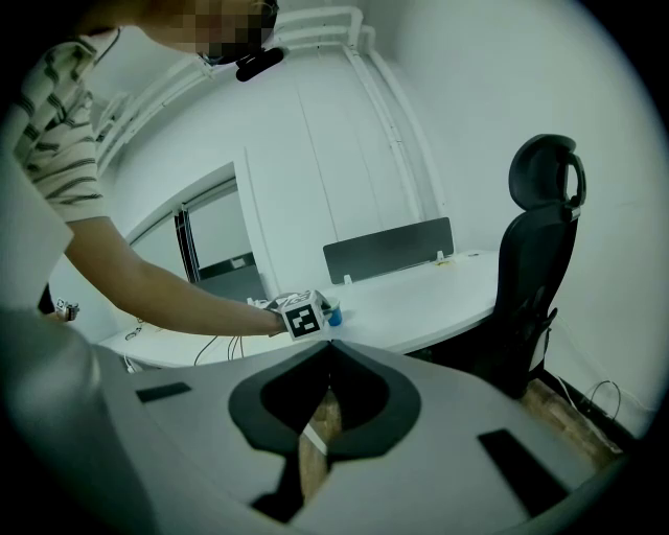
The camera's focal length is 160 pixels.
Prompt: When you look at this picture and think about how far things are from the camera, which would you say is nearer, the spot at [304, 286] or the spot at [400, 236]? Tell me briefly.
Response: The spot at [400, 236].

Prompt: Compute the depth of the spot at [204, 226] in camera coordinates. No need to be exact. Tell me briefly.
Response: Somewhere near 119 cm.

Prompt: Quick one: depth of the spot at [339, 261]? No need to be exact. Tell me briefly.
Response: It's roughly 90 cm from the lens.

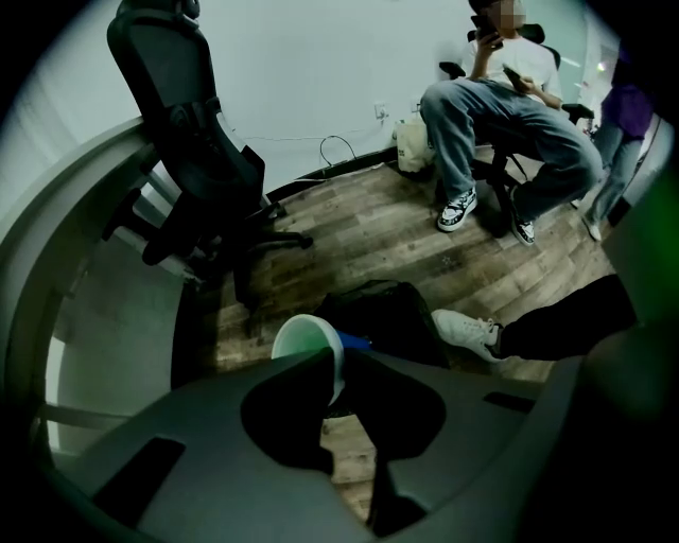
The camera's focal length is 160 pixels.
Prompt: When you look at this picture and think about how far things are from the camera, which would you say is nearer, the spot at [380, 153] or the spot at [399, 265]? Tell me briefly.
Response: The spot at [399, 265].

Prompt: Compute the depth of the spot at [261, 146] in camera coordinates. No need to be exact. Tell me briefly.
Response: Somewhere near 76 cm.

Prompt: Quick one: depth of the spot at [317, 186]? No need to be exact. Tell me briefly.
Response: It's roughly 108 cm from the lens.

